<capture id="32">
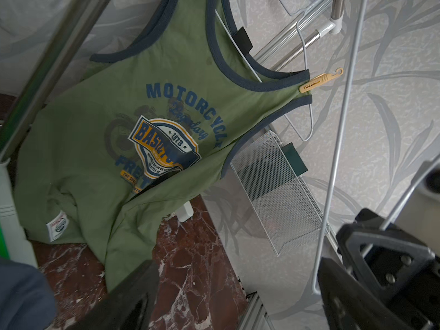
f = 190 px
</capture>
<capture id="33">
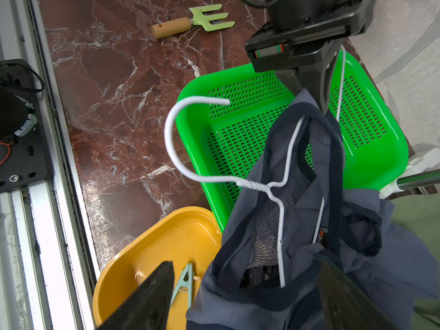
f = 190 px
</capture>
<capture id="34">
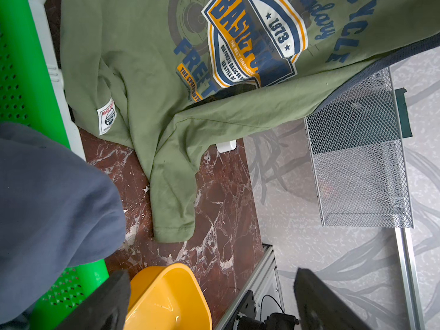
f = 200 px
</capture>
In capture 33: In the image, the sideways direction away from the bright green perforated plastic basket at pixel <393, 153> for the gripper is left.
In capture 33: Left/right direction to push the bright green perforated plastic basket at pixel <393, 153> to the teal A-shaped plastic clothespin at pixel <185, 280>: left.
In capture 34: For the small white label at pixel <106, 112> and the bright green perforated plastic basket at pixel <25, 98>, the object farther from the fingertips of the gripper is the small white label.
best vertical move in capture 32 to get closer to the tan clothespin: up
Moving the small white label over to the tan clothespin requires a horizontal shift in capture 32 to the right.
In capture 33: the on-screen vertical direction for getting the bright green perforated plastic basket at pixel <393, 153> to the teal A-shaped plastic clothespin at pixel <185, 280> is down
